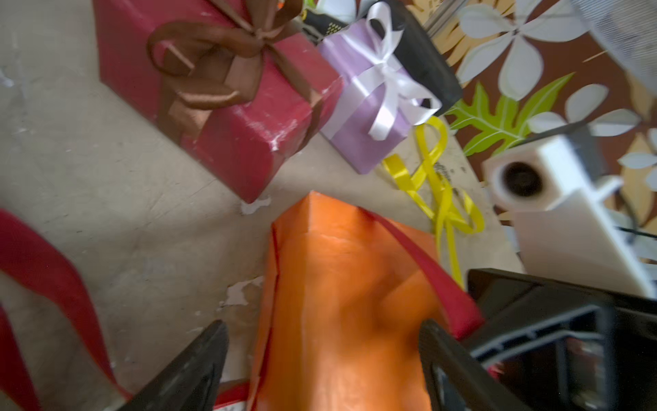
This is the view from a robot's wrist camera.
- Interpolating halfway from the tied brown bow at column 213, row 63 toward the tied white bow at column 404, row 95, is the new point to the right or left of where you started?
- Right.
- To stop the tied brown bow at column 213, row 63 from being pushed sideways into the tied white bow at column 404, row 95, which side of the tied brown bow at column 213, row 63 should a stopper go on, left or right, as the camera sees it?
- Right.
